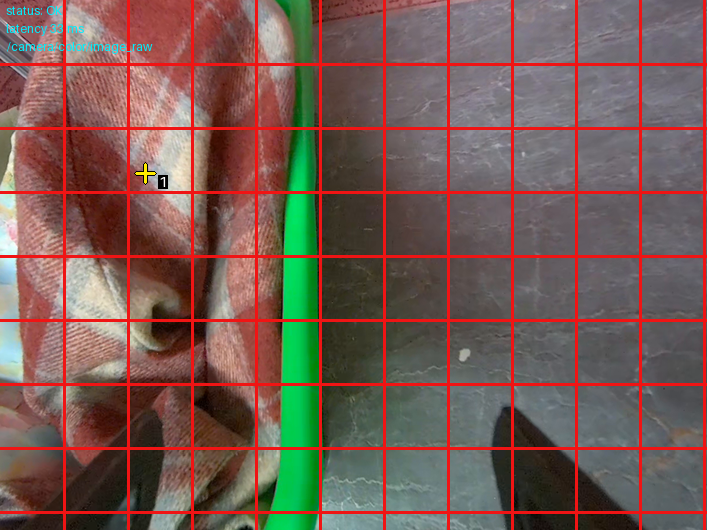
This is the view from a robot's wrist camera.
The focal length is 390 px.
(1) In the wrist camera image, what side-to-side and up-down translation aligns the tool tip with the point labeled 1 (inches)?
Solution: 3.3 inches to the left and 0.7 inches up, then it's aligned.
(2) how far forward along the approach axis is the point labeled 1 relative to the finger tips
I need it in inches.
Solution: 4.6 inches along the approach axis.
